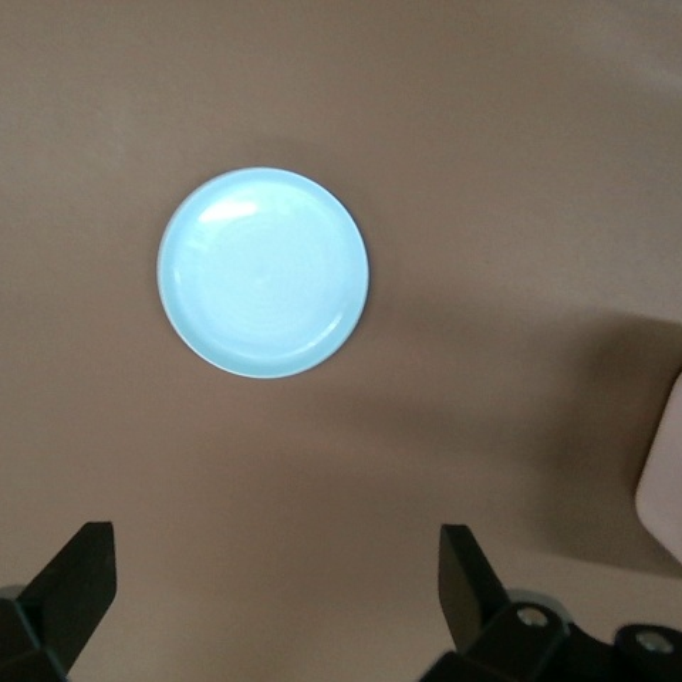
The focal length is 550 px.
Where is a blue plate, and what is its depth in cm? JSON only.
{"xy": [262, 272], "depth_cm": 50.0}
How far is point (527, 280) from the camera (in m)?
0.512
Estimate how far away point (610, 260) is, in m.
0.510
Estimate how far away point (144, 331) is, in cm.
51.5
